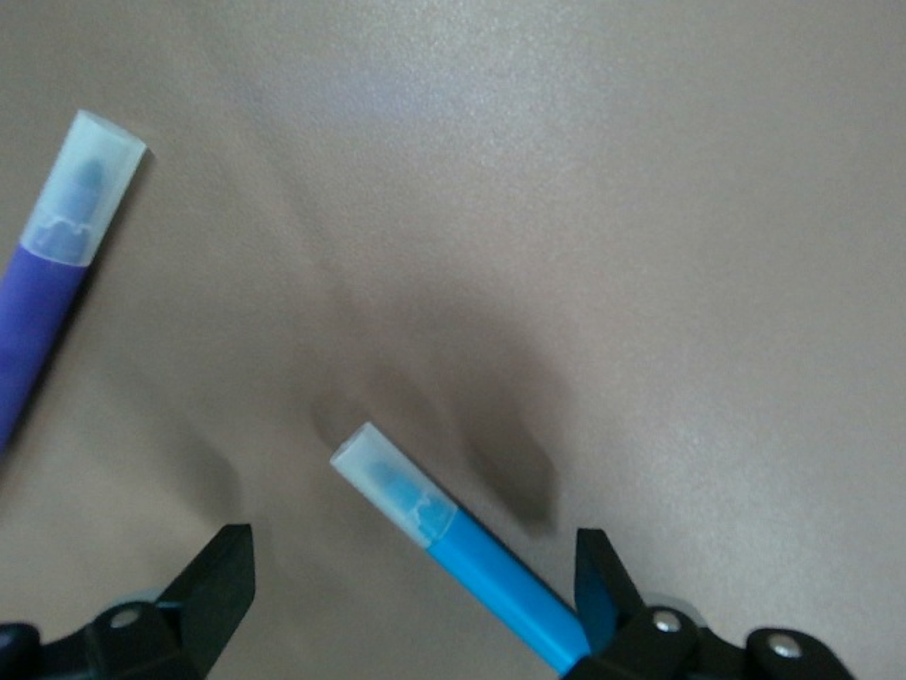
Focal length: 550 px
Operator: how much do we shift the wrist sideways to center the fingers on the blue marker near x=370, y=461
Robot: left: 0.5 inches
